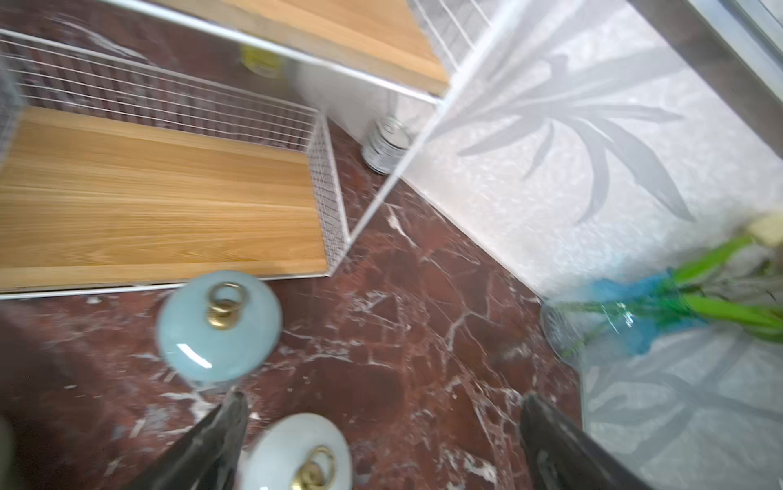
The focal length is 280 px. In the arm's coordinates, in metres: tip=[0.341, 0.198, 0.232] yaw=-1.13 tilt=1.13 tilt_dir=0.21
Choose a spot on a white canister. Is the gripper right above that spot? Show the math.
White canister: at (296, 449)
Going straight down, the gripper lands at: (296, 430)
Gap right in the picture ≈ 0.000 m
Gap up in the picture ≈ -0.011 m
Picture right, in the arm's axes = (cos(yaw), sin(yaw)) = (cos(-1.13), sin(-1.13)) = (0.427, -0.904)
Picture up, in the arm's axes = (-sin(yaw), cos(yaw)) = (0.904, 0.427)
Move = gap right * picture right + gap up * picture up = 0.000 * (0.427, -0.904) + (-0.011) * (0.904, 0.427) = (-0.010, -0.005) m
Target = tip + move = (0.341, 0.198) + (-0.010, -0.005) = (0.331, 0.193) m
Length of the move = sqrt((-0.010)^2 + (-0.005)^2) = 0.011 m
Lined up (within 0.02 m)? 0.011 < 0.02, so yes
